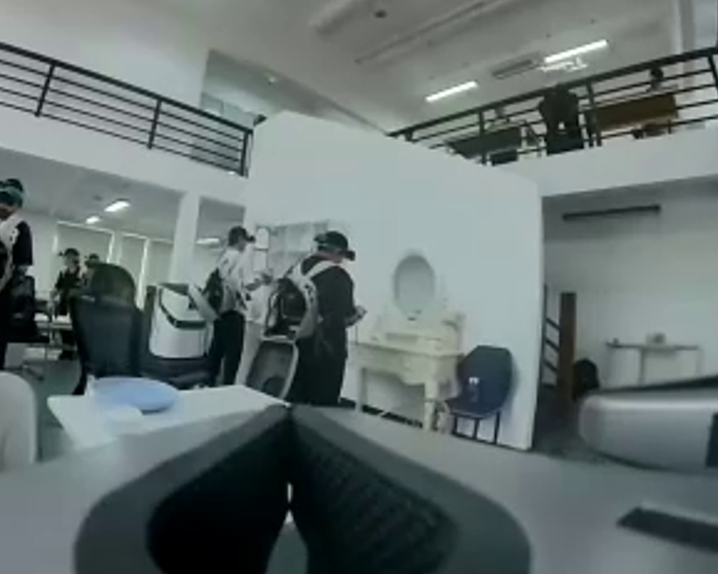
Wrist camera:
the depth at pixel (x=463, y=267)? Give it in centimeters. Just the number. 307
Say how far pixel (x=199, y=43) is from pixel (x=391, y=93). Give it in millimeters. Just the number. 4786
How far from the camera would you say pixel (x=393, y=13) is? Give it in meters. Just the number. 5.72
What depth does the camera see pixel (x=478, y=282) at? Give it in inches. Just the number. 118
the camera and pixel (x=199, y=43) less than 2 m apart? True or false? False
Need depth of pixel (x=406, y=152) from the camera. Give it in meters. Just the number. 3.48
